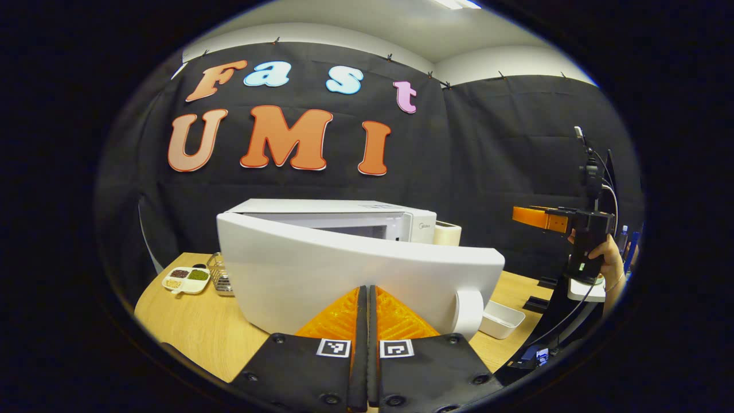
Query: Range to the surface at x=509, y=208? Answer in a sentence.
Result: I'd estimate 33.5 in.
Query: Check whether the distance from the camera to the microwave door at pixel x=343, y=275 is below 10 in. (yes/no)
Result: Yes.
Query: Estimate the camera's range to the surface at x=451, y=200. Tell me briefly.
Result: About 44.2 in from the camera.
